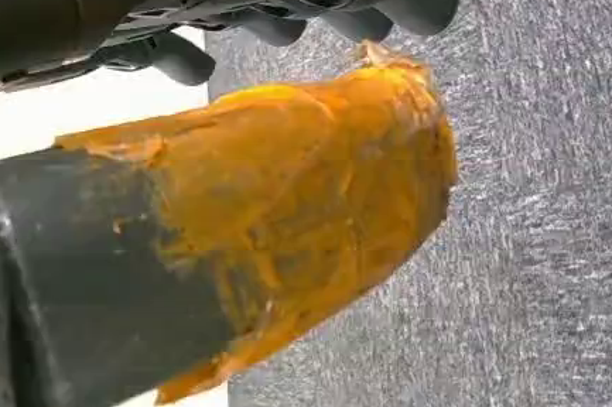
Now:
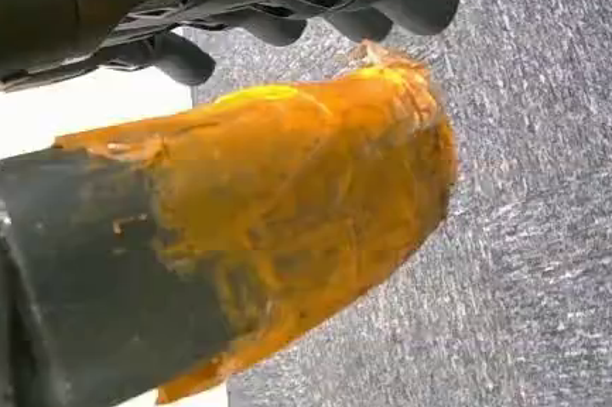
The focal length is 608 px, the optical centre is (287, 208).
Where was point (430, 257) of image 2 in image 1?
[446, 240]
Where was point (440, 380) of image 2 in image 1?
[446, 365]
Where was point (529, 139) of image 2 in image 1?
[566, 128]
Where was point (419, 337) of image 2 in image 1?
[427, 319]
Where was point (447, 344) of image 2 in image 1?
[457, 330]
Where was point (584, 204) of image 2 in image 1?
out of view
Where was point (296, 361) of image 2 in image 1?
hidden
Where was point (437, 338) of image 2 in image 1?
[447, 323]
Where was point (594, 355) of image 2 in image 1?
out of view
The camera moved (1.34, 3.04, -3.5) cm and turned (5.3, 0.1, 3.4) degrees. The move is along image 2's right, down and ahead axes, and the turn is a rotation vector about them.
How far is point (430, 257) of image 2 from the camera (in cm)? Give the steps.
Same point in image 1: (446, 240)
Lens distortion: small
Without the rotation = (446, 240) rotated by (-5.3, -0.1, -3.4) degrees = (450, 287)
Shift in y = 287 - 257 = 30 px
Pixels from centre = 287 - 208 = 79 px
Depth = (focal length * move down - pixels from centre * move ahead) / shift = (608 * 3.04 - 79 * (-3.5)) / 30 = (1848.32 - (-276.5)) / 30 = 2124.82 / 30 = 70.8 cm
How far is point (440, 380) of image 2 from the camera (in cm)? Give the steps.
Same point in image 1: (446, 365)
Lens distortion: small
Without the rotation = (446, 365) rotated by (-5.3, -0.1, -3.4) degrees = (460, 416)
Shift in y = 416 - 380 = 36 px
Pixels from centre = 416 - 208 = 208 px
Depth = (focal length * move down - pixels from centre * move ahead) / shift = (608 * 3.04 - 208 * (-3.5)) / 36 = (1848.32 - (-728)) / 36 = 2576.32 / 36 = 71.6 cm
